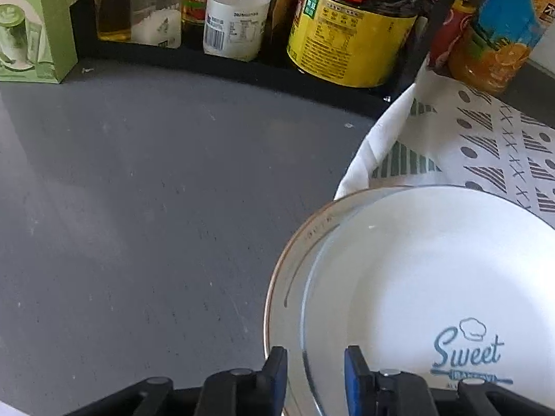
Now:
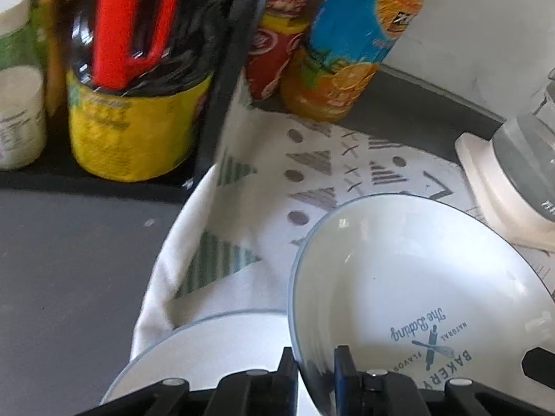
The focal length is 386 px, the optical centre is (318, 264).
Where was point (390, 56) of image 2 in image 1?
[538, 48]
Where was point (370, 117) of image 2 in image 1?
[519, 102]
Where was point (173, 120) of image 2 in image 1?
[388, 40]
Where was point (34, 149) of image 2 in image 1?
[251, 51]
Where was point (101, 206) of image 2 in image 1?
[307, 105]
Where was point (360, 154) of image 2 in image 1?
[514, 124]
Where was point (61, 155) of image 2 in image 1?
[273, 61]
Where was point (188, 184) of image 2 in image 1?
[388, 99]
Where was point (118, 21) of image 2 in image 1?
out of view
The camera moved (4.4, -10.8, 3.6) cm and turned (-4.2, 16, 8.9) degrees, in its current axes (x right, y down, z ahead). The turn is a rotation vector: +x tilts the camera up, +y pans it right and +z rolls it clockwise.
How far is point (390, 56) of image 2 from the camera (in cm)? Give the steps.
Match in image 1: (538, 48)
Lens distortion: too large to triangulate
Estimated depth ≈ 41.5 cm
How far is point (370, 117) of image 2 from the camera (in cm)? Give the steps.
Match in image 1: (519, 102)
Lens distortion: too large to triangulate
Estimated depth ≈ 41.9 cm
